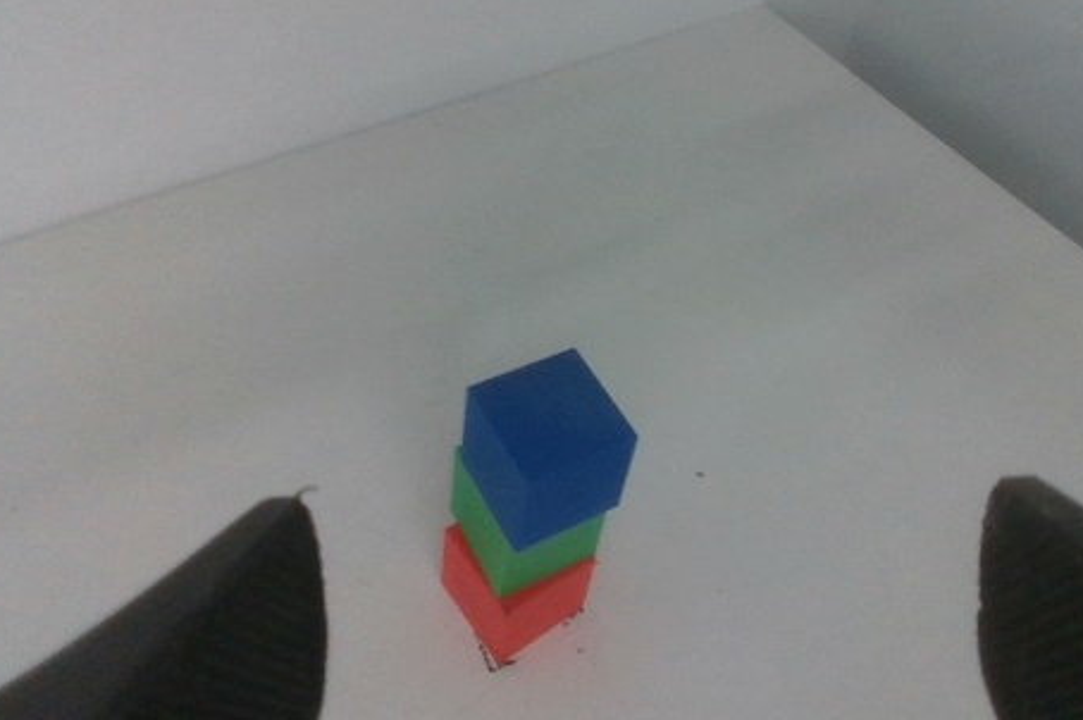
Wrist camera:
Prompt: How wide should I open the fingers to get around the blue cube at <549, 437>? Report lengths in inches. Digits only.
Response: 2.5

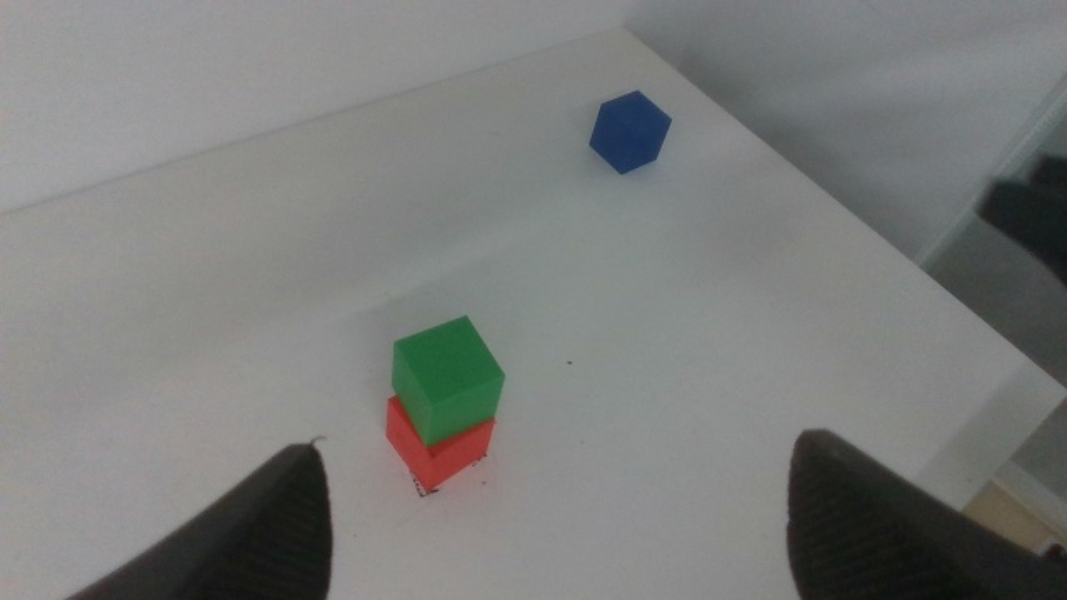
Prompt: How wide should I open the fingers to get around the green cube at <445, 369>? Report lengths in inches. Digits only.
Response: 2.5

